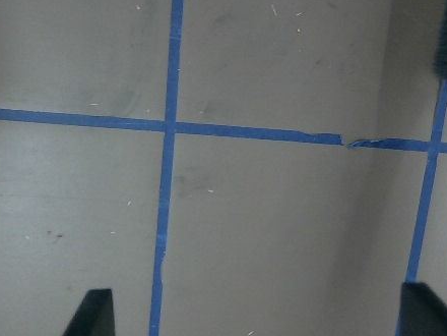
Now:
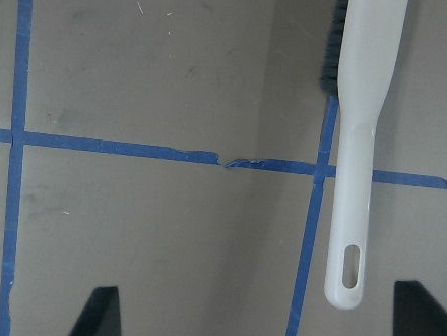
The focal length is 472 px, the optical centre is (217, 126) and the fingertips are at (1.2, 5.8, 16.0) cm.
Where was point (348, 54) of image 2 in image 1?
out of view
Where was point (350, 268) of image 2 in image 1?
out of view
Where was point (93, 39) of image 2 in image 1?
[234, 39]
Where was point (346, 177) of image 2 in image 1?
out of view
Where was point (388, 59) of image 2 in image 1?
out of view
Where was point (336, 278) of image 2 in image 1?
out of view
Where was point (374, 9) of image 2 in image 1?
out of view
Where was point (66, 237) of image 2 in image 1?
[210, 213]
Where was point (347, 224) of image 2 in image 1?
out of view
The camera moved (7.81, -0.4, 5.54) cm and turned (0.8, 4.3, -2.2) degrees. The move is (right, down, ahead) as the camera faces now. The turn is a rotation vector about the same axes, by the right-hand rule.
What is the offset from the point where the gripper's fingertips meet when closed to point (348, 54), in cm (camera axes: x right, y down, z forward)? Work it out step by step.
In image 1: out of view, so can't triangulate
Depth by eye: about 31.2 cm
Right of the camera = (x - centre x) * depth / focal length = (348 - 217) * 31.2 / 472 = 8.7 cm
Down from the camera = (y - centre y) * depth / focal length = (54 - 126) * 31.2 / 472 = -4.8 cm
Offset = (right, down, depth) - fingertips = (8.7, -4.8, 31.2) - (1.2, 5.8, 16.0) = (7.5, -10.6, 15.2) cm
Between the fingers? no
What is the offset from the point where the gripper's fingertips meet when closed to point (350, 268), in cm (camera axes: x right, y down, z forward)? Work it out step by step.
In image 1: out of view, so can't triangulate
Depth by eye: about 30.5 cm
Right of the camera = (x - centre x) * depth / focal length = (350 - 217) * 30.5 / 472 = 8.6 cm
Down from the camera = (y - centre y) * depth / focal length = (268 - 126) * 30.5 / 472 = 9.2 cm
Offset = (right, down, depth) - fingertips = (8.6, 9.2, 30.5) - (1.2, 5.8, 16.0) = (7.4, 3.4, 14.5) cm
Between the fingers? no
